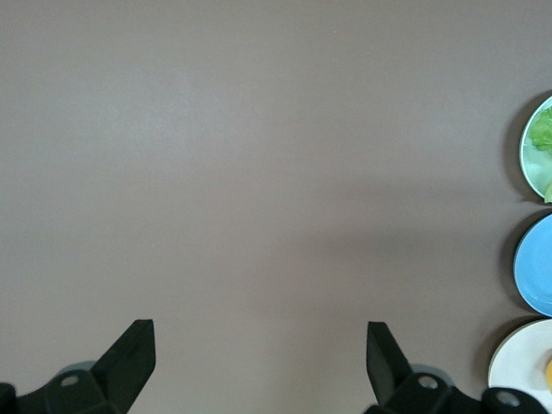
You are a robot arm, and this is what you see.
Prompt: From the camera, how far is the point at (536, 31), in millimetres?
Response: 570 millimetres

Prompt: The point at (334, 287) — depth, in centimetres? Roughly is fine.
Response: 64 centimetres

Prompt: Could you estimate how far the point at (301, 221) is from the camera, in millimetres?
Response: 621 millimetres

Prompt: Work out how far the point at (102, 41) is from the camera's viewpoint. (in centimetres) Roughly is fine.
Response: 58 centimetres

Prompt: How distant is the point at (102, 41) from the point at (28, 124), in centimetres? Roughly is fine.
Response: 19 centimetres

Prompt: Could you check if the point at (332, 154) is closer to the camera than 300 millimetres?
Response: No

